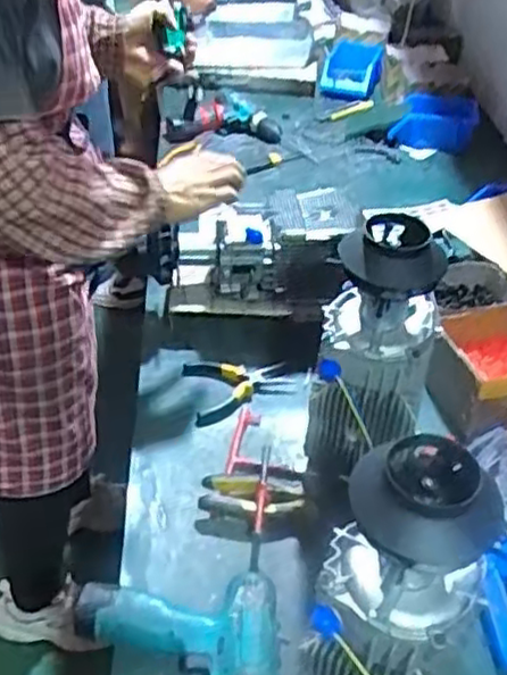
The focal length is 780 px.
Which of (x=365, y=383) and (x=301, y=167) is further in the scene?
(x=301, y=167)

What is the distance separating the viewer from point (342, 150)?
5.369 ft

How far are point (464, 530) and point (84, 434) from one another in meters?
0.78

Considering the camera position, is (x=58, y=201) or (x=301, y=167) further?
(x=301, y=167)

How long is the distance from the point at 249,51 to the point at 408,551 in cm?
148.3

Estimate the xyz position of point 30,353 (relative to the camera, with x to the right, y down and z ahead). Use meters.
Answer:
(-0.300, 0.022, 1.041)

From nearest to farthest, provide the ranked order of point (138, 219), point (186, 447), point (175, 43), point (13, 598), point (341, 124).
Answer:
point (138, 219) < point (186, 447) < point (175, 43) < point (13, 598) < point (341, 124)

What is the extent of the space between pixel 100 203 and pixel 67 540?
1059 mm

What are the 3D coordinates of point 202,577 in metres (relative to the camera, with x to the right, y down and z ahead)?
(-0.056, 0.264, 0.861)

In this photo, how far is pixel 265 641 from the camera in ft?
2.49

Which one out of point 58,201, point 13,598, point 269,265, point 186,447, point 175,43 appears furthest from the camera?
point 13,598

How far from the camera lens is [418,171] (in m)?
1.61

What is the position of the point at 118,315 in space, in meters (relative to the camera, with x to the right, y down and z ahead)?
(-0.413, -0.068, 2.374)

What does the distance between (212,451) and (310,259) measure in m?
0.31

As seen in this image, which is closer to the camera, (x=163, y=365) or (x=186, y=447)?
(x=186, y=447)

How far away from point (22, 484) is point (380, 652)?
0.71m

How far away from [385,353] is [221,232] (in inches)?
14.79

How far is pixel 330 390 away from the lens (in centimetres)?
87.2

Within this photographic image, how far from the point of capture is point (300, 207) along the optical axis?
111.4cm

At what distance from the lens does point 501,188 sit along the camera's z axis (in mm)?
1348

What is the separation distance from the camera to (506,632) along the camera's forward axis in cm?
78.1

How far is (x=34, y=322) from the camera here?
1.01 m

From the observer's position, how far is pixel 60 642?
59.07 inches
